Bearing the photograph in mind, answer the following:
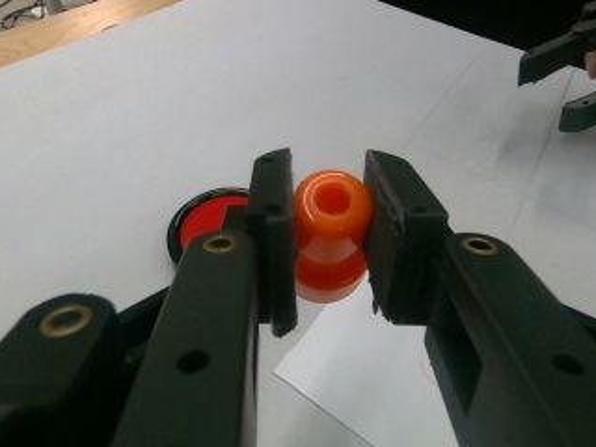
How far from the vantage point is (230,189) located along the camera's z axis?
23.8cm

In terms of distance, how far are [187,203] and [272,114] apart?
0.12 metres

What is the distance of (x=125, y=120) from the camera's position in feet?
0.95

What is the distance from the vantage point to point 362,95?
348 mm

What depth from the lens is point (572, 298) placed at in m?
0.23

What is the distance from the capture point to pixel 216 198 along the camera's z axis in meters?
0.23

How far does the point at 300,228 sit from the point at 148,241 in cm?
15.3

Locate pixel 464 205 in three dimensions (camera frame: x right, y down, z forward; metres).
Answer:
(0.112, -0.012, 0.272)

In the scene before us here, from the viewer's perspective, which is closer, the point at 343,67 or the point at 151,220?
the point at 151,220

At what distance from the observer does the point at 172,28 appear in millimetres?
388

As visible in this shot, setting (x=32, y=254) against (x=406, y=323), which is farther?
(x=32, y=254)

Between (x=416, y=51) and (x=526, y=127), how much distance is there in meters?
0.14

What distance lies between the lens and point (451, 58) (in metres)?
0.41

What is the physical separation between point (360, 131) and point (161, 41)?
0.21m

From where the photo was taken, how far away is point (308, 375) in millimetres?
185

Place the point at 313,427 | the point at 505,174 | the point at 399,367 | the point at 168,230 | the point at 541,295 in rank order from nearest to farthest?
1. the point at 541,295
2. the point at 313,427
3. the point at 399,367
4. the point at 168,230
5. the point at 505,174

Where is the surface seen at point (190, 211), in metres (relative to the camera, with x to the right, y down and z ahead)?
(-0.060, -0.007, 0.226)
